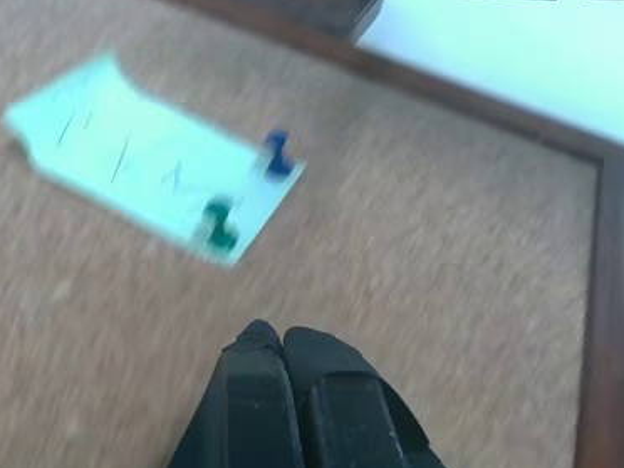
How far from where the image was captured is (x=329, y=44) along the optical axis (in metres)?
0.271

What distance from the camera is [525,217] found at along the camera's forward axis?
8.42 inches

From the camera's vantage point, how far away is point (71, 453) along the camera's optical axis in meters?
0.116

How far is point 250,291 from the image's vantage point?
0.160 meters

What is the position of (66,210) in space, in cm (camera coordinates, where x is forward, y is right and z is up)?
(16.4, -6.3, 0.6)

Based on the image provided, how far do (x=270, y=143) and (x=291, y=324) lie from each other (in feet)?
0.198

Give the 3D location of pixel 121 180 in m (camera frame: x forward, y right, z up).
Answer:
(0.178, -0.052, 0.015)

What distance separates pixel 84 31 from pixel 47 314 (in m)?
0.134

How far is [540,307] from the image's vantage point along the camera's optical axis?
18.3 centimetres

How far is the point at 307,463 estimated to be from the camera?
0.065 meters

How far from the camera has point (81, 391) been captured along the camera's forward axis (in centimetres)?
12.6

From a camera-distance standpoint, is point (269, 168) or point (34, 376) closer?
point (34, 376)

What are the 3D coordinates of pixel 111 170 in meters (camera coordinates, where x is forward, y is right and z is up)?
(0.179, -0.055, 0.018)

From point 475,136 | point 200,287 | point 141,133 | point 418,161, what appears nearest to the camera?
point 200,287

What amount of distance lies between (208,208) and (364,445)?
10.9 cm

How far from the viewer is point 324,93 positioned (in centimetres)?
24.2

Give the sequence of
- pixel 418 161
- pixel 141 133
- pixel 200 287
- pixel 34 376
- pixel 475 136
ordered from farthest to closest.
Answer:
pixel 475 136 > pixel 418 161 > pixel 141 133 > pixel 200 287 > pixel 34 376

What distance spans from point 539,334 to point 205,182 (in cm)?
9.7

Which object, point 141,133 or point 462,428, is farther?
point 141,133

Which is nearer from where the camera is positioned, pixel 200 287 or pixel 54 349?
pixel 54 349

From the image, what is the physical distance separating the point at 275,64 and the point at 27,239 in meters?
0.128

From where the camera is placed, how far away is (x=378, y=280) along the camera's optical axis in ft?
0.573

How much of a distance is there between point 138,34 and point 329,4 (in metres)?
0.098
